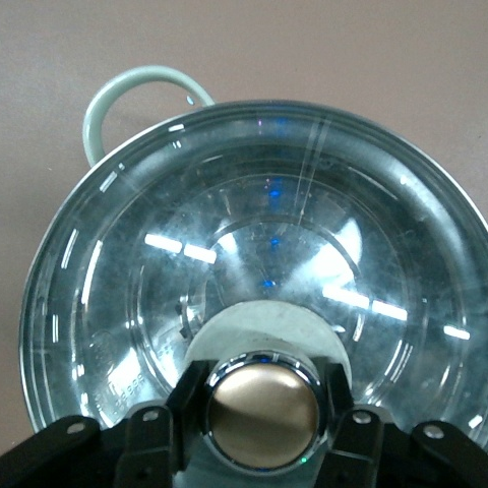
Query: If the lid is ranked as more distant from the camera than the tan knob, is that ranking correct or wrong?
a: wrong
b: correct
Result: b
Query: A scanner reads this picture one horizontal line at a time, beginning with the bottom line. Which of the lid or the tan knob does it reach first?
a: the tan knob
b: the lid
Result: a
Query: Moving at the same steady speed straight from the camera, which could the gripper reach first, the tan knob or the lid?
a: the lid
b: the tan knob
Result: b
